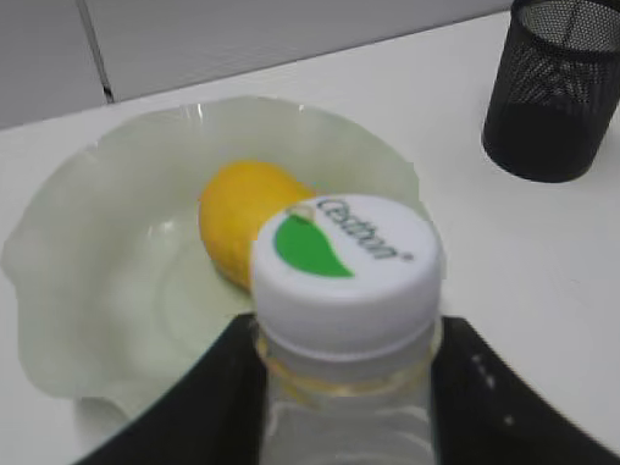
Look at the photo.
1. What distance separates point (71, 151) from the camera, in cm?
41.5
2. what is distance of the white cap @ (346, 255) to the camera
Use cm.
9.1
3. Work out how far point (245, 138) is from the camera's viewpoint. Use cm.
36.7
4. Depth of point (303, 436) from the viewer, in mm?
103
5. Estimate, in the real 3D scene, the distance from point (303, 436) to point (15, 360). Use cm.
26.0
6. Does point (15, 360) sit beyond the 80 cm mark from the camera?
no
